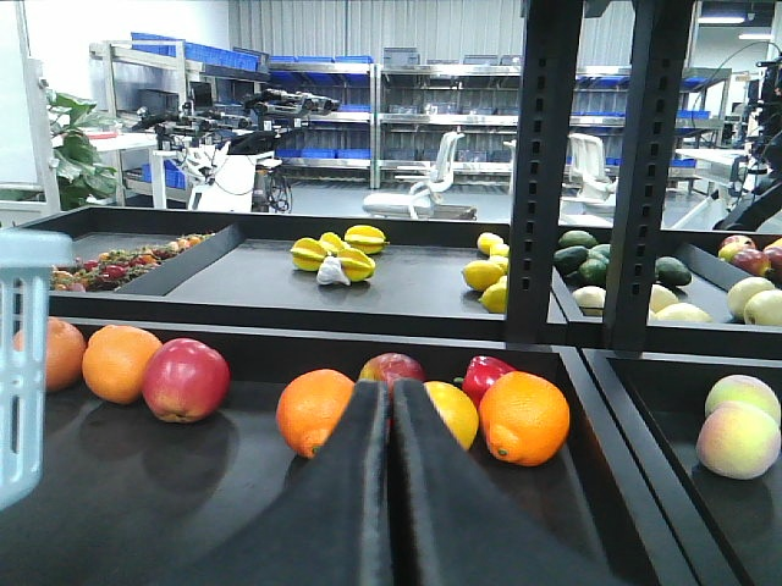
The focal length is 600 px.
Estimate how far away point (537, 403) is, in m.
0.614
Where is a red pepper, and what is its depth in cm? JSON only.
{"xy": [484, 369], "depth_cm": 71.0}
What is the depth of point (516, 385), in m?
0.633
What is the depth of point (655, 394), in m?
0.749
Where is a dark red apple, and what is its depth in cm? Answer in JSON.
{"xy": [186, 375], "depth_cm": 67.5}
